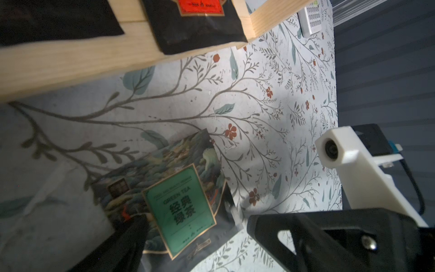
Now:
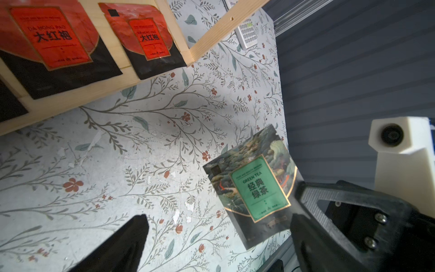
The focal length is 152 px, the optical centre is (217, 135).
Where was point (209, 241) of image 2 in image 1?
out of view
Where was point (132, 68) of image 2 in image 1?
[148, 27]
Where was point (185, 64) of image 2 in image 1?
[243, 39]
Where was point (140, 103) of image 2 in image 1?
[159, 104]
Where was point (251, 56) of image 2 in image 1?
[310, 48]
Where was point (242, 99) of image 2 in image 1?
[300, 107]
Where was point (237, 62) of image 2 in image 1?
[297, 53]
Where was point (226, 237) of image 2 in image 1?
out of view
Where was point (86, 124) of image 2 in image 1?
[29, 148]
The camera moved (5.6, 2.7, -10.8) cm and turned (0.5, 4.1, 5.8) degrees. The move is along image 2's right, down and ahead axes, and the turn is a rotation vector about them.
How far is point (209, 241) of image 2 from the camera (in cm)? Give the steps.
Match in image 1: out of view, so can't triangulate
Estimated depth: about 26.5 cm
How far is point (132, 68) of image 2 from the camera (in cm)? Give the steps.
Match in image 1: (148, 27)
Lens distortion: small, but non-square pixels can throw off triangulation
Estimated depth: about 18.8 cm
